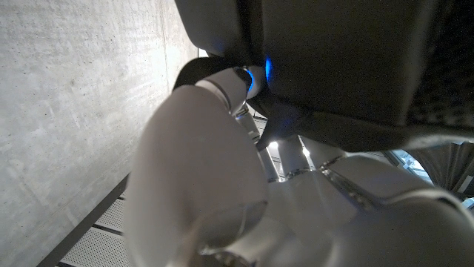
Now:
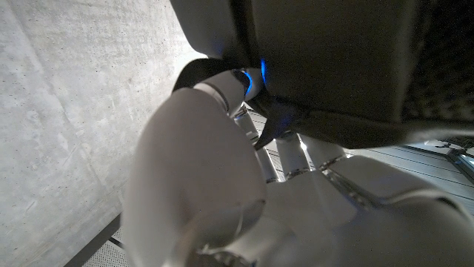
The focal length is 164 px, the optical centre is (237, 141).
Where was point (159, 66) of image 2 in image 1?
[109, 65]
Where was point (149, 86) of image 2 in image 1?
[97, 88]
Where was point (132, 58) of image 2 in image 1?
[73, 58]
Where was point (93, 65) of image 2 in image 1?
[19, 66]
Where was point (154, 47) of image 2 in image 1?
[101, 45]
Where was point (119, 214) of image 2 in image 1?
[69, 234]
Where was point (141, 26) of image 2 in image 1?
[83, 20]
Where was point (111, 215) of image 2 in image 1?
[58, 237]
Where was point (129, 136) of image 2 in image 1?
[75, 146]
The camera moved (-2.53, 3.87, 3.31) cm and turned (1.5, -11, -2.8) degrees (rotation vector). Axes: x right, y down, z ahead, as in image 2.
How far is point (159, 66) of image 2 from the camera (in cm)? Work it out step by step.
Match in image 1: (109, 65)
Lens distortion: small, but non-square pixels can throw off triangulation
Depth by eye ≈ 111.1 cm
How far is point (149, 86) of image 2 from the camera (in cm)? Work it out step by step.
Match in image 1: (97, 88)
Lens distortion: small
With the camera's turn undone = (97, 88) rotated by (-1.5, 11, 2.8) degrees = (147, 94)
Parallax in y = 94 − 86 = 8 px, too small to triangulate
Depth by eye ≈ 107.2 cm
